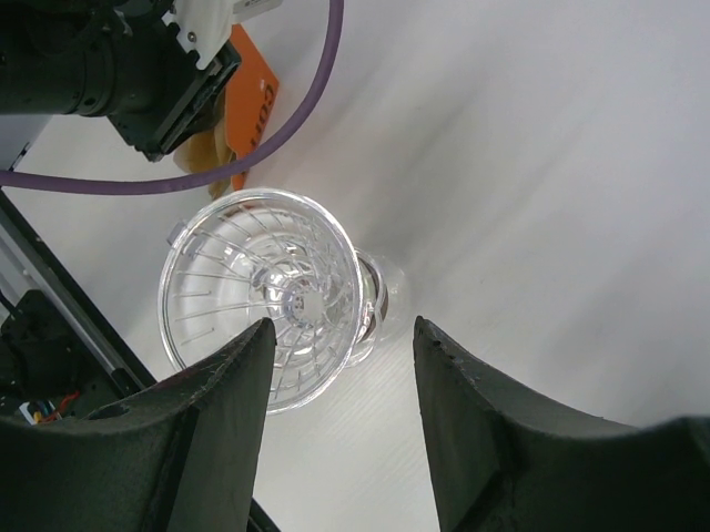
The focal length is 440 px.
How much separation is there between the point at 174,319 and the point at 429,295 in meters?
0.228

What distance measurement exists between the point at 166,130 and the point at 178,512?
0.902ft

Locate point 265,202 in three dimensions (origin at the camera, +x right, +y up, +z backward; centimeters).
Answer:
(-4.4, 3.3, -21.6)

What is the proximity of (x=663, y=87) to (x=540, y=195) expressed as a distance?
0.413 ft

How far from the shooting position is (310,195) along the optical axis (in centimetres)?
42.4

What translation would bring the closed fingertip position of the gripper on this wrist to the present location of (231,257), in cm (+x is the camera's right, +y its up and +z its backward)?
(-6.4, 2.7, -8.9)

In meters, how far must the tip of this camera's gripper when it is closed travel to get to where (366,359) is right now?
0.255

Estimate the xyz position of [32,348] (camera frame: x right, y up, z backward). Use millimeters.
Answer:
(-329, -81, -439)

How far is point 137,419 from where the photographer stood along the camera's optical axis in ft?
0.220

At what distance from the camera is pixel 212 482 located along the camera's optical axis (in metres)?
0.079

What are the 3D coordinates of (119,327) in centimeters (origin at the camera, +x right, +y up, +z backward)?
(-26.0, -6.4, -47.6)

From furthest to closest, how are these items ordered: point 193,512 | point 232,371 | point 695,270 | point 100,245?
point 100,245, point 695,270, point 232,371, point 193,512

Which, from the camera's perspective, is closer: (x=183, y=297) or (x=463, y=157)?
(x=183, y=297)

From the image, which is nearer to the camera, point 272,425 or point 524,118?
point 524,118

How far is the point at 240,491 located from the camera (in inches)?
3.93

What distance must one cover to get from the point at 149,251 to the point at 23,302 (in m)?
0.177

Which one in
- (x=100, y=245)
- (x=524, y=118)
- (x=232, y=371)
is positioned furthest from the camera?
(x=100, y=245)

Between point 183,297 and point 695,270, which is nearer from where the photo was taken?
point 183,297

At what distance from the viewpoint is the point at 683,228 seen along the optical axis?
0.333 meters

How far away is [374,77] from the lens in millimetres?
416

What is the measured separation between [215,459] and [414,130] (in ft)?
1.207

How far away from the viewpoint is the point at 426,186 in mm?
393

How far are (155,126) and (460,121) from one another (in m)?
0.252

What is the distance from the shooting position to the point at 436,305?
1.253ft

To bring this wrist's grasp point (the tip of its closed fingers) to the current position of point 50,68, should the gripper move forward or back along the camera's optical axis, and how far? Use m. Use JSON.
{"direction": "forward", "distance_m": 0.049}

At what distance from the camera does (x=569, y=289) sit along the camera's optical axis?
35.3 centimetres

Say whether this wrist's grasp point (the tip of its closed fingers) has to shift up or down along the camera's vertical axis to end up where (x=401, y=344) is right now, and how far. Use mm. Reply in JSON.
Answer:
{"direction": "down", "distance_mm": 46}
